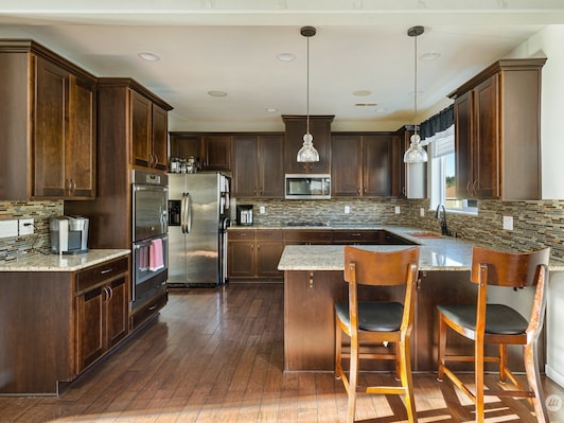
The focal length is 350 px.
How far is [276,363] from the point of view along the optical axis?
8.69 ft

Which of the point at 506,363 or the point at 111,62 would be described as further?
the point at 111,62

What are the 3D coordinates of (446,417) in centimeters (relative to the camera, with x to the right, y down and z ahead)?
(95, 118, 198)

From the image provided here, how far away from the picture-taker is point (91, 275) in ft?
8.18

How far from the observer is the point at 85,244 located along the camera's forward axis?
2877mm

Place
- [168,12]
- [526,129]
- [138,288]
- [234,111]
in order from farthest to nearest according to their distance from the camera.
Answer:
[234,111], [138,288], [526,129], [168,12]

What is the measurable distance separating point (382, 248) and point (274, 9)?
1950 millimetres

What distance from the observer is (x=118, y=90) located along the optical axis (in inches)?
119

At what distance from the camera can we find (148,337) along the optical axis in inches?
126

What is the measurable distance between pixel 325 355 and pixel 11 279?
215 centimetres

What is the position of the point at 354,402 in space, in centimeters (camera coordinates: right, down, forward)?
(39, 103, 187)

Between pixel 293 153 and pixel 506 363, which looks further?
pixel 293 153

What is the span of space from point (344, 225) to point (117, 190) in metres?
3.58

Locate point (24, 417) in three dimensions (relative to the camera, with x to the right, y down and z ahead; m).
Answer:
(-1.50, 1.20, 2.06)

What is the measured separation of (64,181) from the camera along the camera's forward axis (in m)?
2.64

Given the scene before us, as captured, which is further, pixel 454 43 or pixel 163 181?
pixel 163 181

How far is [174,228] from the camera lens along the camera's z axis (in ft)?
16.1

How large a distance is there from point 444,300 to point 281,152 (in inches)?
140

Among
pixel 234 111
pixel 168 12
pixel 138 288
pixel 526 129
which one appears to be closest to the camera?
pixel 168 12

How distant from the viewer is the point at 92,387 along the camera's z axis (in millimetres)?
2368

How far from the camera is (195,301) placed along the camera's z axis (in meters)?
4.33

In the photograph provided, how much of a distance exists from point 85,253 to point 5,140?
96cm

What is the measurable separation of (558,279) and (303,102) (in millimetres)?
3281
